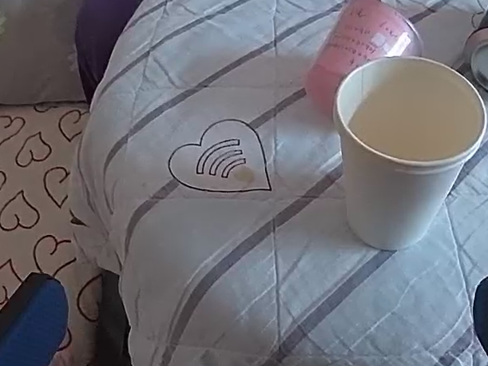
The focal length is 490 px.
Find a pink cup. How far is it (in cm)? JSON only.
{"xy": [363, 41], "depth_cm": 30.3}
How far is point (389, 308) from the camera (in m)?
0.246
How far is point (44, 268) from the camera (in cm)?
74.1
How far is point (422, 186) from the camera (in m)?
0.213
